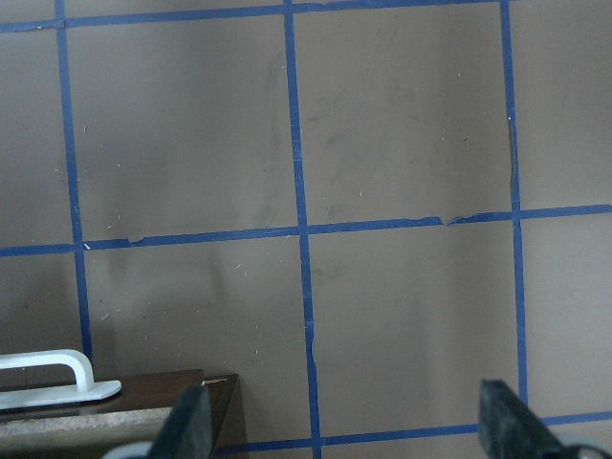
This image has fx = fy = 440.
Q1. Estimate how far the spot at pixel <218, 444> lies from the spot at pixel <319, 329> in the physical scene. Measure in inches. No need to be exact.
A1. About 7 inches, straight-line.

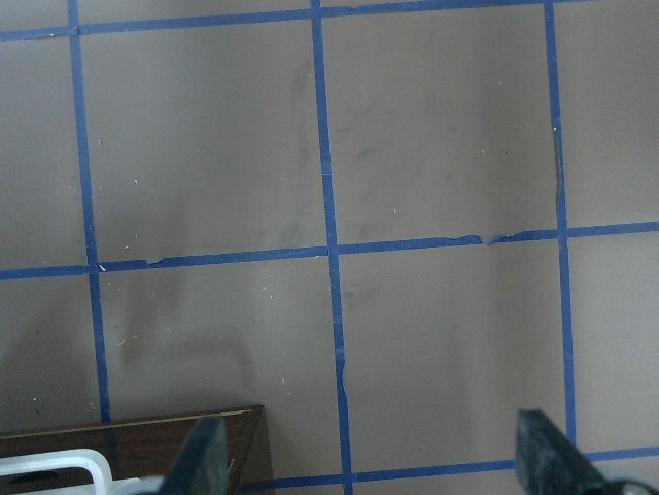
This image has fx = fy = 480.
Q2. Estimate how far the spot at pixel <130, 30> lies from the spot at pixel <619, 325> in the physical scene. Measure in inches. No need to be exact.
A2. About 23 inches, straight-line.

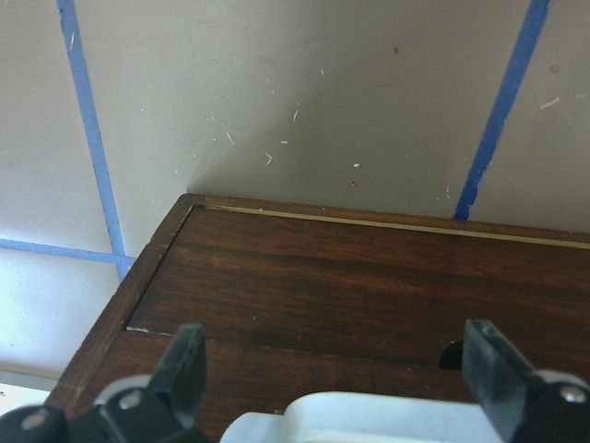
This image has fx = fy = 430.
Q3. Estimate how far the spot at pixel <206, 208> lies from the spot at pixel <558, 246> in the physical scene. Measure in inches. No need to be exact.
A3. About 9 inches, straight-line.

